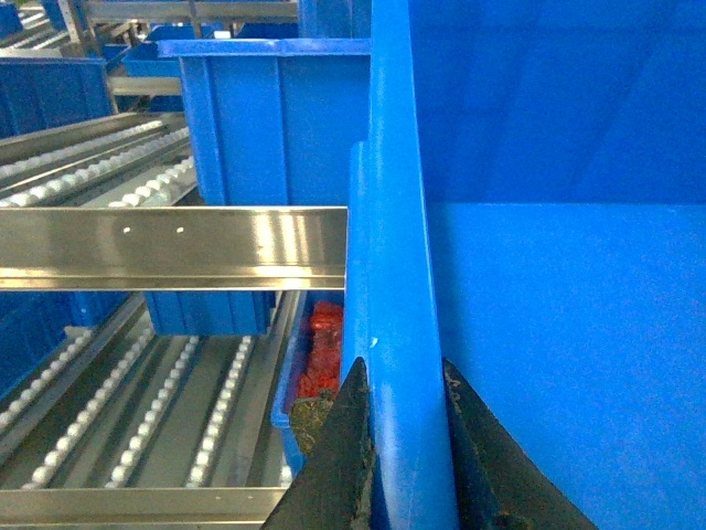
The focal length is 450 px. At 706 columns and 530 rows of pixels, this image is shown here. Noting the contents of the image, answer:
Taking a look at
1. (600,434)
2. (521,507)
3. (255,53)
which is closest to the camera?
(521,507)

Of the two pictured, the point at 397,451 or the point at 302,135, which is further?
the point at 302,135

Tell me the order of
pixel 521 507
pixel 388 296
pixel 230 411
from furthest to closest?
pixel 230 411 > pixel 388 296 > pixel 521 507

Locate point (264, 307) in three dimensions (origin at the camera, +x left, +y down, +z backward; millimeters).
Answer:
(237, 80, -1065)

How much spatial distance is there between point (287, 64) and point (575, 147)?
0.265 meters

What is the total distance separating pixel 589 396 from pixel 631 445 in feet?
0.103

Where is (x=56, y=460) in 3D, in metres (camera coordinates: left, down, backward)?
(0.621, 0.380, -0.893)

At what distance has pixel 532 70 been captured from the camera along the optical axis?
23.3 centimetres

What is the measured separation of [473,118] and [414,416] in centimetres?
22.9

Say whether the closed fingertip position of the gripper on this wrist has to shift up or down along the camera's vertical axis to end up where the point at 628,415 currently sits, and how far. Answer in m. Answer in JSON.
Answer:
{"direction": "down", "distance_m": 0.058}

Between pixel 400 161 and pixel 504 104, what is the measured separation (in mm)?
160

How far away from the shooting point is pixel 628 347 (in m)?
0.276

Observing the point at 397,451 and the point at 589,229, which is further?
the point at 589,229

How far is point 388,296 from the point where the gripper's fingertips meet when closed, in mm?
18

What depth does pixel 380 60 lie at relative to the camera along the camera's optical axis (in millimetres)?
157

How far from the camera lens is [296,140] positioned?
1.496ft

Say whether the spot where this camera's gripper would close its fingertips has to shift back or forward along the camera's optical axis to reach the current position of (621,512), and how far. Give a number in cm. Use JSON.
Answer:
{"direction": "forward", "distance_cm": 11.7}

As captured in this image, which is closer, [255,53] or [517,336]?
[517,336]

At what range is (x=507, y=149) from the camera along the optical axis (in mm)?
296

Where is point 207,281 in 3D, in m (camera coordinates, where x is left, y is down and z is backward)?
(0.171, 0.008, -0.490)

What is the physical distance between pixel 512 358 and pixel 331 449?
0.715 feet

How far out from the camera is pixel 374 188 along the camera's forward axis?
121 millimetres

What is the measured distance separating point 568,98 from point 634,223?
12.4 centimetres

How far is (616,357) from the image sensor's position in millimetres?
272

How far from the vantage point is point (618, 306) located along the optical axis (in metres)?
0.289

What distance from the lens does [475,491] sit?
76mm

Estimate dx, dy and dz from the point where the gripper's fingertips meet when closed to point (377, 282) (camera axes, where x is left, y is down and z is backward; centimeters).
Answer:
(0.5, -2.1, -0.3)
